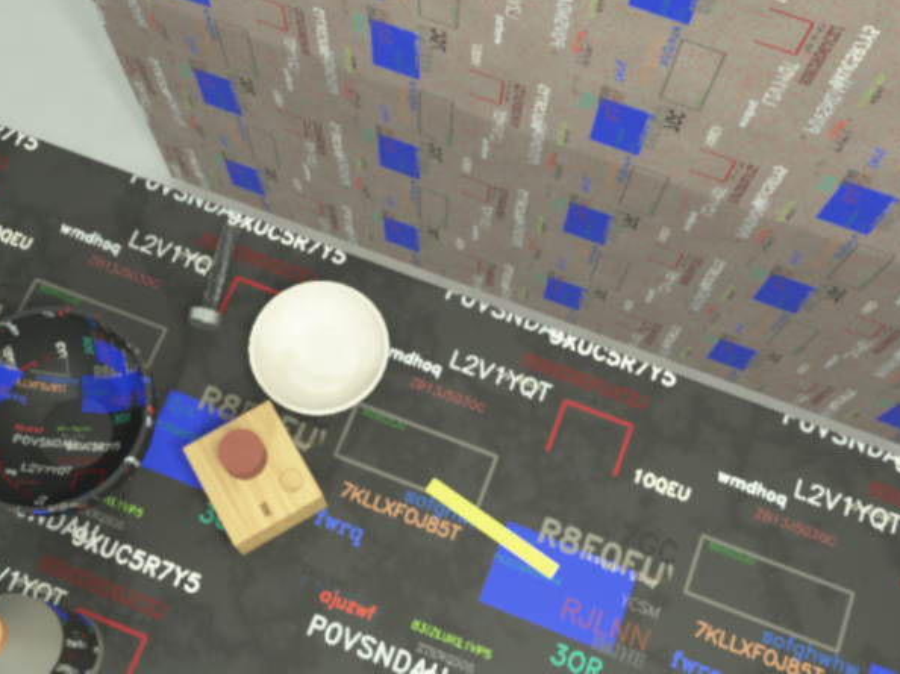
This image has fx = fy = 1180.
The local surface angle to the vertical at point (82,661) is 0 degrees.
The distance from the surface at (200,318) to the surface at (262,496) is 17 centimeters.
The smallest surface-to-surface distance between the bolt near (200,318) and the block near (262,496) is 9 centimeters.
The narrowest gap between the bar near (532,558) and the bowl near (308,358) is 9 centimeters.
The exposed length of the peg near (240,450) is 3 centimeters.
